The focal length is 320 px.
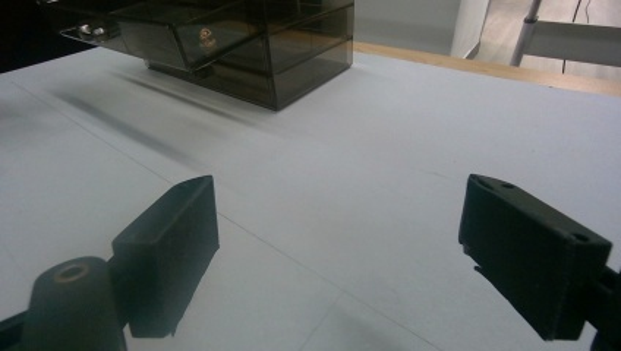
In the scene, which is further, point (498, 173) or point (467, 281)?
point (498, 173)

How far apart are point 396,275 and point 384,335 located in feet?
0.103

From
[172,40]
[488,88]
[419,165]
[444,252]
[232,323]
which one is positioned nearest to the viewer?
[232,323]

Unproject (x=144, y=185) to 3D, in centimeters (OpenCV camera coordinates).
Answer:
(-11.8, 0.7, 22.7)

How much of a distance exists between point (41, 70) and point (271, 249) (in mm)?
458

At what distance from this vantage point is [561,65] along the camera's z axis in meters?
1.815

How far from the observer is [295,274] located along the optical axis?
164 mm

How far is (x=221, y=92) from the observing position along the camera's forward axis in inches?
13.32

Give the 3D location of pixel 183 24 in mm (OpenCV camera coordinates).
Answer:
(-79, -95, 199)

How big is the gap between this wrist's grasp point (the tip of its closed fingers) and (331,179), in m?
0.109

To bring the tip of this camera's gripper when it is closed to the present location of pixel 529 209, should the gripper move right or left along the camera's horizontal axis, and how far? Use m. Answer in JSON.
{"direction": "right", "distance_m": 0.043}

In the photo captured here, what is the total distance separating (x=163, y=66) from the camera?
0.387 metres

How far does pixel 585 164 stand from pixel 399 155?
0.409 feet

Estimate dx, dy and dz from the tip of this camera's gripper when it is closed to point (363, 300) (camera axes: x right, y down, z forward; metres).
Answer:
(0.017, 0.053, 0.038)

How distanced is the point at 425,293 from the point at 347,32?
28.1 centimetres

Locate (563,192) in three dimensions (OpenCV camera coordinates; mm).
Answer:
(159, 11, 198)

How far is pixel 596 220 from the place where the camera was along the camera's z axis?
18.0 cm

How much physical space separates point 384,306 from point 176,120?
0.806ft

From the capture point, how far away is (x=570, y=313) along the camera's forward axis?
0.221ft

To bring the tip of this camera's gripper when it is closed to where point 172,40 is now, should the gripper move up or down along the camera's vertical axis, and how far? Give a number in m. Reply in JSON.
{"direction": "up", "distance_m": 0.092}

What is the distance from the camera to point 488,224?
8.7 centimetres

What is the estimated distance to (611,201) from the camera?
190 mm

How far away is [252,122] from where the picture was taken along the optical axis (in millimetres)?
288

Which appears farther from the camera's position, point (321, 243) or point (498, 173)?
point (498, 173)

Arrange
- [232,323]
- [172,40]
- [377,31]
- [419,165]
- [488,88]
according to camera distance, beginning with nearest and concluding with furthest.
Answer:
1. [232,323]
2. [172,40]
3. [419,165]
4. [488,88]
5. [377,31]

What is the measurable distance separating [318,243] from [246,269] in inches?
1.62
